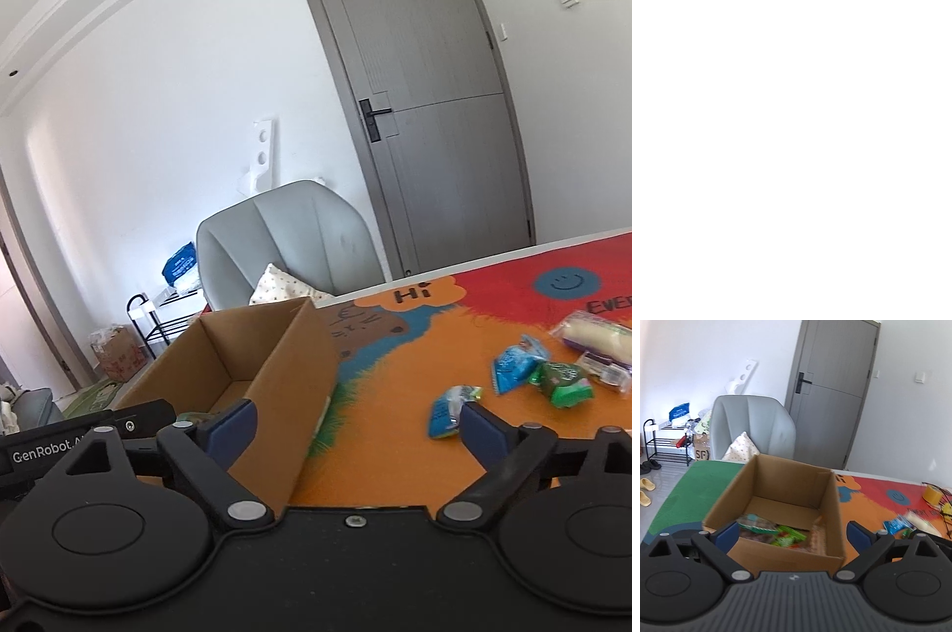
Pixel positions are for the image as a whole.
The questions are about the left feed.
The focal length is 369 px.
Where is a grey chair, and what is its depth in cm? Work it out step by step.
Location: (290, 238)
Opposite edges: (198, 273), (367, 225)
Apparent span = √((367 − 198)² + (273 − 225)²) = 176 px
Real span ≈ 45.8 cm
Depth = focal length × real span ÷ apparent span = 369 × 45.8 ÷ 176 = 96.0 cm
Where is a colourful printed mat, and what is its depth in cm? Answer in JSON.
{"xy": [395, 386], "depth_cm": 36.8}
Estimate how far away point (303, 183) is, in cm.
101.2
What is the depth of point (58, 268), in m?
2.075
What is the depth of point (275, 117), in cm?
169.5
